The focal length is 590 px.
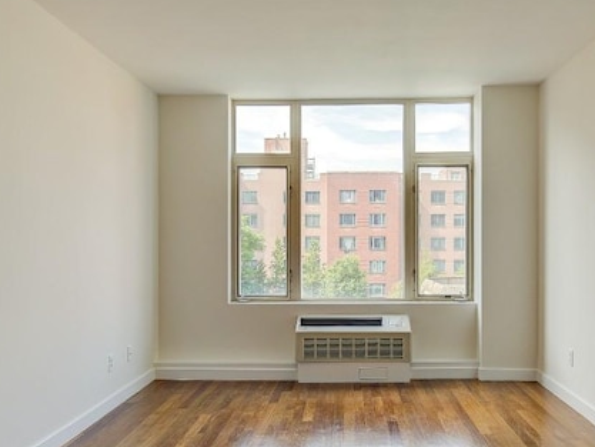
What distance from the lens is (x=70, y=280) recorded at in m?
3.74

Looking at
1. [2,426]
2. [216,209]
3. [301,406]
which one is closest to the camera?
[2,426]

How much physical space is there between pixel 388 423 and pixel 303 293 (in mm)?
1811

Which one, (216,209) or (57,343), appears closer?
(57,343)

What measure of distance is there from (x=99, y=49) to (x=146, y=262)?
1.76 metres

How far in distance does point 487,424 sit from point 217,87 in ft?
11.1

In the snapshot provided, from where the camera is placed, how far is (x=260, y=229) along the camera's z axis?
5466mm

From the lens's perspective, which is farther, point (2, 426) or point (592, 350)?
point (592, 350)

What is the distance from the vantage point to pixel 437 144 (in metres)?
5.41

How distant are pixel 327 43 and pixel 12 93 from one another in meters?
1.92

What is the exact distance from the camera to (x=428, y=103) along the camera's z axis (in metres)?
5.43

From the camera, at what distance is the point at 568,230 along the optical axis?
4273 mm

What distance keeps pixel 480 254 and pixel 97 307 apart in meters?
3.09

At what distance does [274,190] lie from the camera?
5493mm

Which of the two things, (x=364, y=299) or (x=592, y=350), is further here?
(x=364, y=299)

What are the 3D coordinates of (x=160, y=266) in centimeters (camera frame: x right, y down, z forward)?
(-122, 39, 537)

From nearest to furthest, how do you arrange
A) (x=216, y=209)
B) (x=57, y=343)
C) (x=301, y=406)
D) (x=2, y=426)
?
1. (x=2, y=426)
2. (x=57, y=343)
3. (x=301, y=406)
4. (x=216, y=209)

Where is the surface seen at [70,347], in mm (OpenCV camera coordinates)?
(-1397, 769, 3730)

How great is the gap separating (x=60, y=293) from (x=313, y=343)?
2195 millimetres

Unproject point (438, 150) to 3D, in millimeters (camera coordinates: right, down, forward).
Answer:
(1294, -664, 5400)

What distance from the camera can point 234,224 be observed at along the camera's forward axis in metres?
5.47

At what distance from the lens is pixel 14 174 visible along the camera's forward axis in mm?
3166

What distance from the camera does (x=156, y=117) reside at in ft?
17.6
